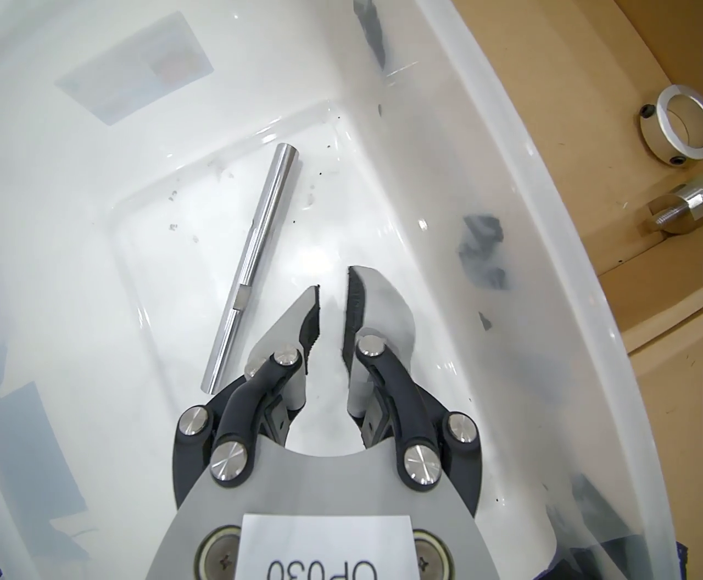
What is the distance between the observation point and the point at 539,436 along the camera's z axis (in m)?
0.103

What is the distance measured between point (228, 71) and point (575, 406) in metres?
0.248

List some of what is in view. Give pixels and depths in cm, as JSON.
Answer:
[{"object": "steel rod", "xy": [252, 269], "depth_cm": 16.6}]

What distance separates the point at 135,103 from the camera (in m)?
0.181

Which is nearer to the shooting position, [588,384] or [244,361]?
[588,384]

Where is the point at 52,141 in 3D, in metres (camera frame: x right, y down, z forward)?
(-0.209, -0.108, 0.189)

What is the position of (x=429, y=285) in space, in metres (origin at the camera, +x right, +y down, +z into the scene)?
(0.055, 0.001, 0.152)

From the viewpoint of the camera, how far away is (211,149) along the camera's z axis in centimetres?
17.1

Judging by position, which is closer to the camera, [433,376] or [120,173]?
[433,376]

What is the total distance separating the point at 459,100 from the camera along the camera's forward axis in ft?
0.229

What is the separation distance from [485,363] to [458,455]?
79 millimetres

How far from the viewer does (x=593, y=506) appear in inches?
3.13

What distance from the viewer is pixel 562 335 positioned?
6.8 cm

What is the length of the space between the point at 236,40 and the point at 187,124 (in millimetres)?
69

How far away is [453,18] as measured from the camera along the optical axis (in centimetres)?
6.5

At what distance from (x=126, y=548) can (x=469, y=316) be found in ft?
0.881

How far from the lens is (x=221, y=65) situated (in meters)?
0.173

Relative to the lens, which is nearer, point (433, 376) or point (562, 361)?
point (562, 361)
